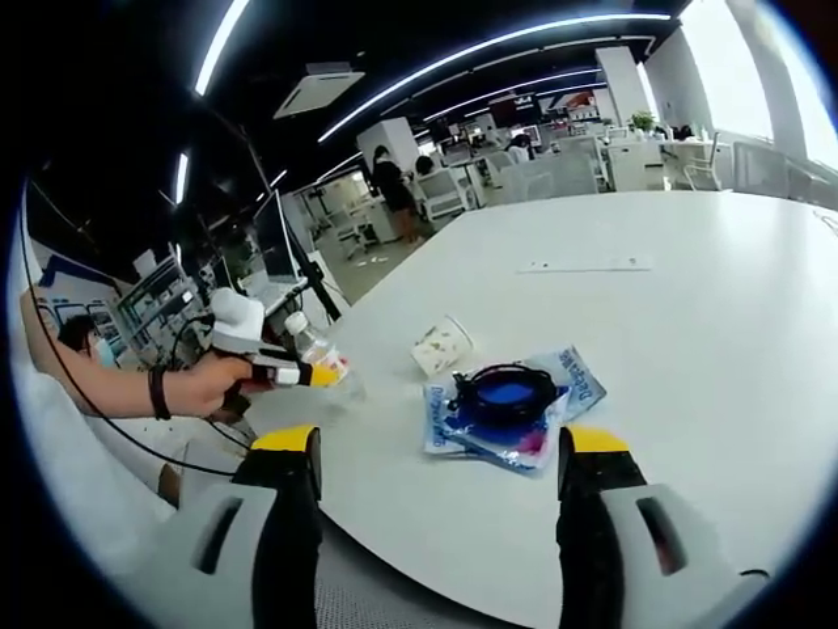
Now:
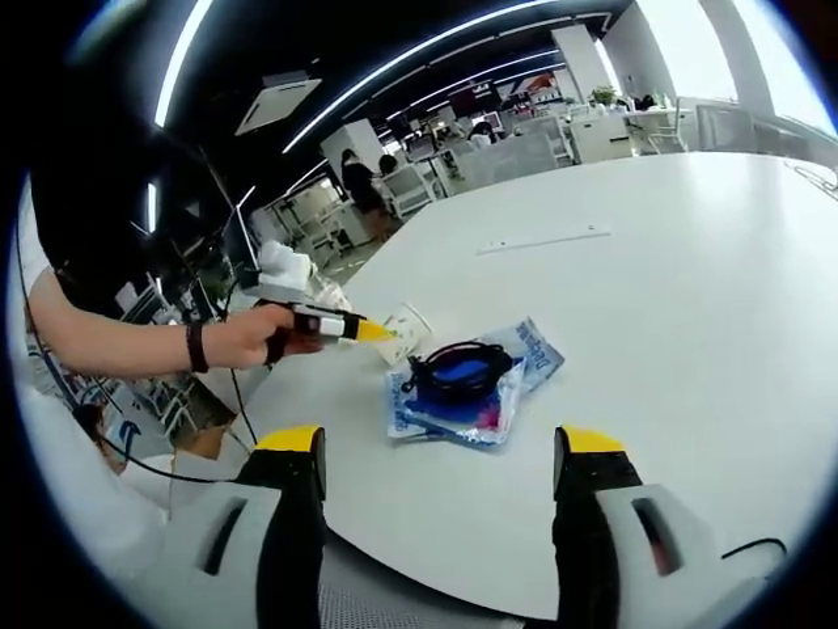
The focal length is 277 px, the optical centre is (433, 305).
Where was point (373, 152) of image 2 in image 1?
[408, 152]
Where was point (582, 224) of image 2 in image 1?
[623, 256]
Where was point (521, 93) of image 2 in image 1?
[560, 109]
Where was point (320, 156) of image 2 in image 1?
[355, 149]
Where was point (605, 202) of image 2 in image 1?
[645, 235]
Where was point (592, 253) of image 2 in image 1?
[633, 288]
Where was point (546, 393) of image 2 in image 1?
[585, 423]
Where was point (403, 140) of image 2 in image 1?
[440, 143]
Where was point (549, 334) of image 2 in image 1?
[591, 365]
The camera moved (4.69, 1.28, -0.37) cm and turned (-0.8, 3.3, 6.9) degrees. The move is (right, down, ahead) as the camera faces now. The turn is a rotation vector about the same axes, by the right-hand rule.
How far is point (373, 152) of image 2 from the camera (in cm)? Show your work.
In image 1: (408, 152)
Lens distortion: too large to triangulate
Depth by eye ~ 486.1 cm
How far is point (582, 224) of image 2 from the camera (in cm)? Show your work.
In image 1: (623, 256)
Lens distortion: too large to triangulate
Depth by eye ~ 51.1 cm
